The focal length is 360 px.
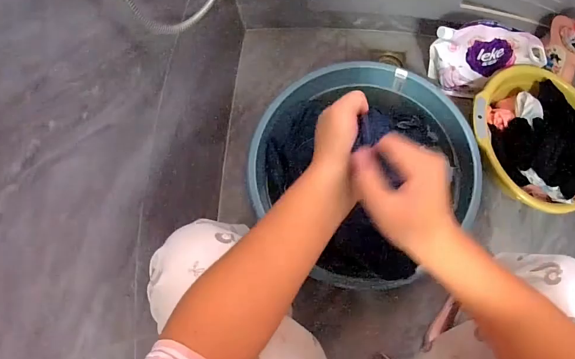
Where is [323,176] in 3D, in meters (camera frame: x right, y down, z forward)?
(0.032, -0.003, 0.321)

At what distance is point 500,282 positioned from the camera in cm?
27.1

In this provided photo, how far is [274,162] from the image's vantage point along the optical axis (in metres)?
0.75

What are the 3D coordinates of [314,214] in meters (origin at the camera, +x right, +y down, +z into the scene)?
(0.024, 0.031, 0.320)

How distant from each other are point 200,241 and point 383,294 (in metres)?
0.56

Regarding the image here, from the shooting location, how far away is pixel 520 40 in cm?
66.9

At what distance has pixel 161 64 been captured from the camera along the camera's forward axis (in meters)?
0.54

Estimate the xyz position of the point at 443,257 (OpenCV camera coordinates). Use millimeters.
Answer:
(129, 64, 277)

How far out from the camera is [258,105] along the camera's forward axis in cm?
93.1

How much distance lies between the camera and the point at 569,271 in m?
0.32

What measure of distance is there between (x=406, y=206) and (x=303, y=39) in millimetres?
787

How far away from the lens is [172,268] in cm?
36.6

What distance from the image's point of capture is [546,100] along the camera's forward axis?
71.2cm

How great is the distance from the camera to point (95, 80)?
373 mm
